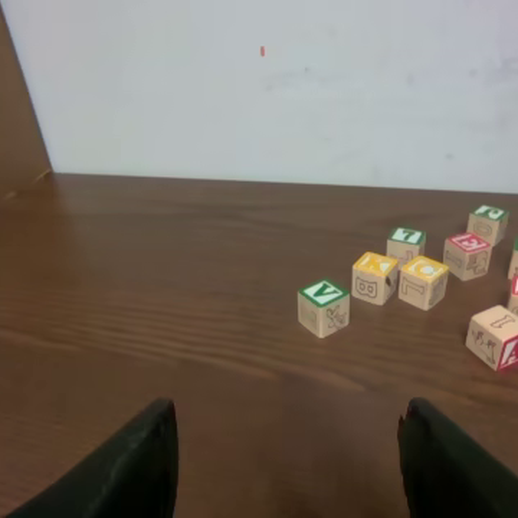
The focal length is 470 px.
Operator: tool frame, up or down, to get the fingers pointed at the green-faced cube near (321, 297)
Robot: Down
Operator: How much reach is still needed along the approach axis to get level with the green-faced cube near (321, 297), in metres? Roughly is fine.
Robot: 0.24m
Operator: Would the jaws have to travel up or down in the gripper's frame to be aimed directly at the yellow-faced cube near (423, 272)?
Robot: Down
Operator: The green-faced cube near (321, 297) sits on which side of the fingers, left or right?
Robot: Right
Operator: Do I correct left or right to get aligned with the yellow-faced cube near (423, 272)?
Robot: Right
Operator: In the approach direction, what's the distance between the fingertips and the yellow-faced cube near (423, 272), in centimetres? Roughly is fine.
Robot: 27cm
